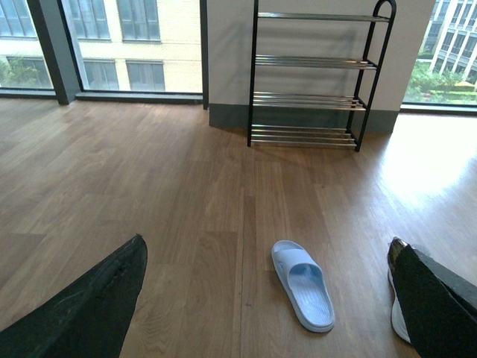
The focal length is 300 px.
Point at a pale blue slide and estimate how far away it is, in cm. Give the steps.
Pixel: (300, 275)
Opposite edges: (284, 240), (326, 330)
Size in pixels = √((326 − 284)² + (330 − 240)²) = 99 px
Real size ≈ 24.1 cm
Depth = focal length × real size ÷ size in pixels = 300 × 24.1 ÷ 99 = 73.0 cm
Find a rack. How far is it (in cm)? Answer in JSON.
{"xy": [258, 133], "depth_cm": 142.9}
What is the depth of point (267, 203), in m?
0.95
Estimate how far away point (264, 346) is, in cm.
57.2
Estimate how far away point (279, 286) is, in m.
0.69
